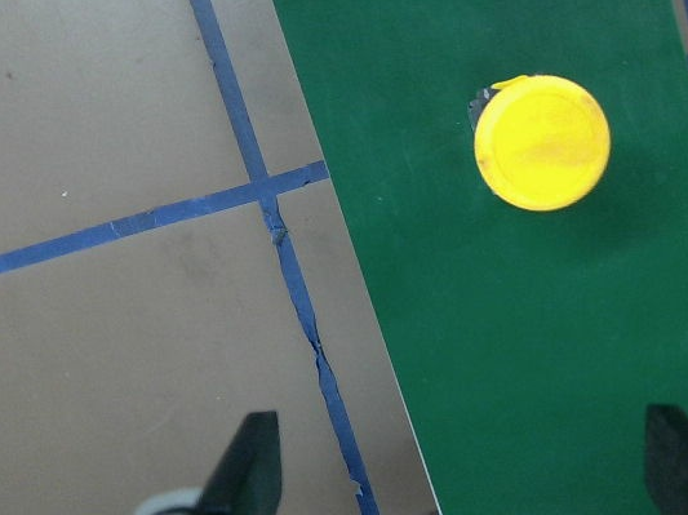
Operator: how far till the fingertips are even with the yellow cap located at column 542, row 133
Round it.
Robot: About 3 cm.
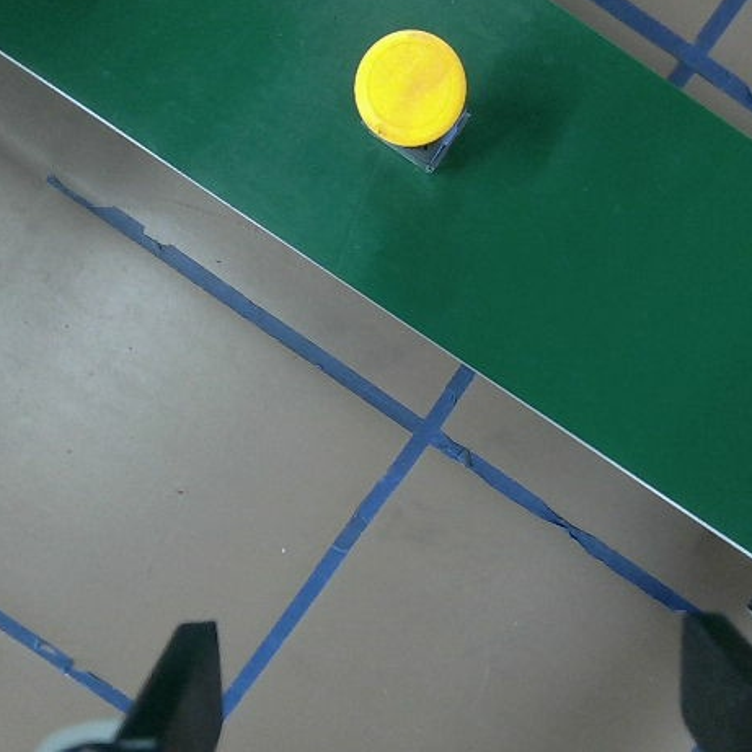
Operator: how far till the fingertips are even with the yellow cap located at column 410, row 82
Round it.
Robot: About 11 cm.
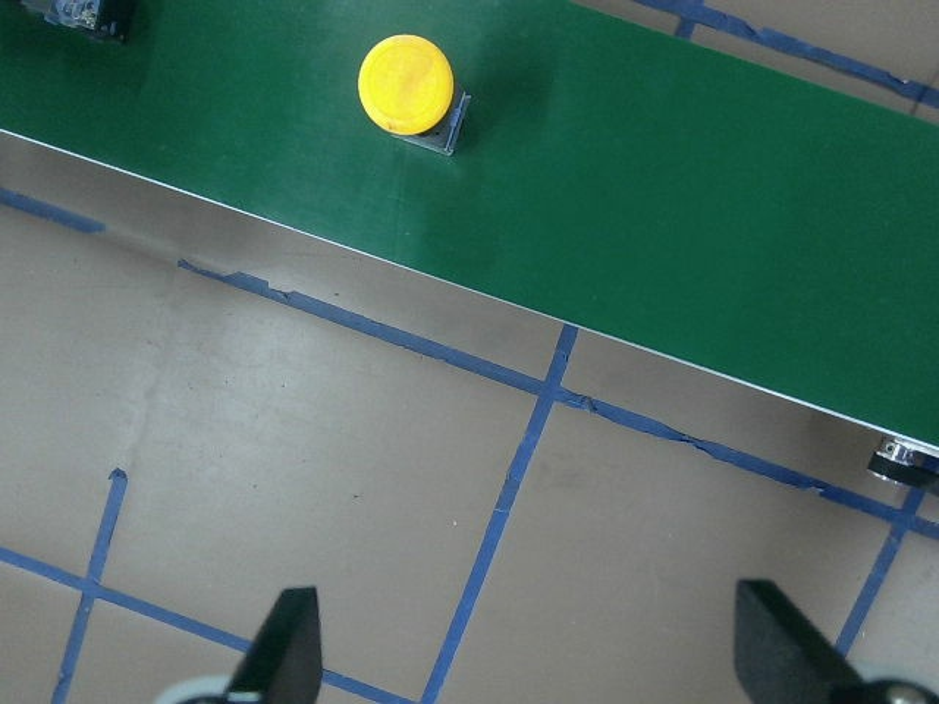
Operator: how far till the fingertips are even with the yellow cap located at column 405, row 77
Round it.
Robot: About 15 cm.
